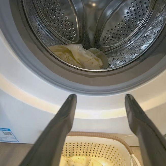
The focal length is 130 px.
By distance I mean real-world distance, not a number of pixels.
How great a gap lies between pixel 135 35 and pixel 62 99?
16.05 inches

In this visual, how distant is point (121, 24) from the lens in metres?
0.518

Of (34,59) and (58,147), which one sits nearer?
(58,147)

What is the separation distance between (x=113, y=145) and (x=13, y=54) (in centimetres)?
39.3

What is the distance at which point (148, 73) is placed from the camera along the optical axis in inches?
10.16

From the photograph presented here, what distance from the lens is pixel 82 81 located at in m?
0.309

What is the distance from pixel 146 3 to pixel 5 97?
1.857 feet

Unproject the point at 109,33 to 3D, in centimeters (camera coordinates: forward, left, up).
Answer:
(55.2, -12.1, 22.8)

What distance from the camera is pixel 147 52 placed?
0.287 m

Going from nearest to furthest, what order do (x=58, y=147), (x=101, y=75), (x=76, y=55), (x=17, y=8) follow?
1. (x=58, y=147)
2. (x=17, y=8)
3. (x=101, y=75)
4. (x=76, y=55)

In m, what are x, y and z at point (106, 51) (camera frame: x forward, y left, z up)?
(0.577, -0.109, 0.150)

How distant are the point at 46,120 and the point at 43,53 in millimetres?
187

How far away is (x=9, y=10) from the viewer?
0.647 feet

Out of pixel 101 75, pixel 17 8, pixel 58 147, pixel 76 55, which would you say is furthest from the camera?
pixel 76 55

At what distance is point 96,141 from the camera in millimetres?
420

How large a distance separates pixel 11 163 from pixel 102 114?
385 millimetres

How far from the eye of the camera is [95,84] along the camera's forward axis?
0.995 feet

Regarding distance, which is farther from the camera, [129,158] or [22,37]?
[129,158]

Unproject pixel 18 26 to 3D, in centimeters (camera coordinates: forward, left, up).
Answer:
(22.4, 11.0, 9.6)

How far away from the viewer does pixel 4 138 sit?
1.530ft

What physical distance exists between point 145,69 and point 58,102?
9.07 inches

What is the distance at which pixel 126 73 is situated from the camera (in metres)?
0.307

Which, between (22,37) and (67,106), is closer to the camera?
(67,106)
